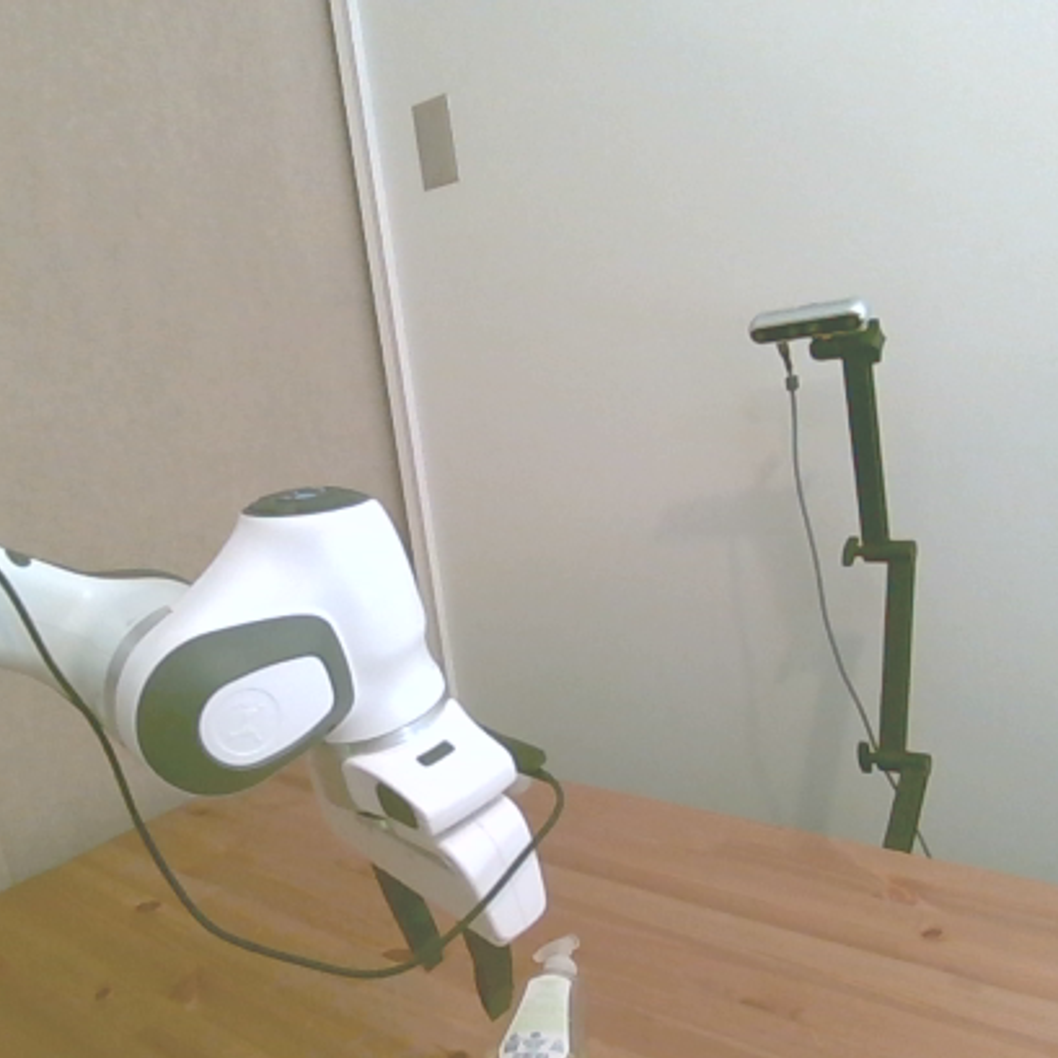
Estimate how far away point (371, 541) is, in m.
0.53
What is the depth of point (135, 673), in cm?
49.1
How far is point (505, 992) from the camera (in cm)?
64.7
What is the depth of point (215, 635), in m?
0.49
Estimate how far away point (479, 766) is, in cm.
55.1
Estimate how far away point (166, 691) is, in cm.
47.7
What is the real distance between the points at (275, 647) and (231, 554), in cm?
6.0
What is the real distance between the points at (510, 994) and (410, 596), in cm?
27.5
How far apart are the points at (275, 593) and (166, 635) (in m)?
0.06
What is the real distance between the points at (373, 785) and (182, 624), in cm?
13.7
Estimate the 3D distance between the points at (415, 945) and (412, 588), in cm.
27.5
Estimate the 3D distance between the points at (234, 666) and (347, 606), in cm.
7.1
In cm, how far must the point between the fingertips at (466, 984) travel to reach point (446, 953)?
3.2
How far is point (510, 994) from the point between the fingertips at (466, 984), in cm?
4.2
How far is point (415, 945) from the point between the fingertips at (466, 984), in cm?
4.3
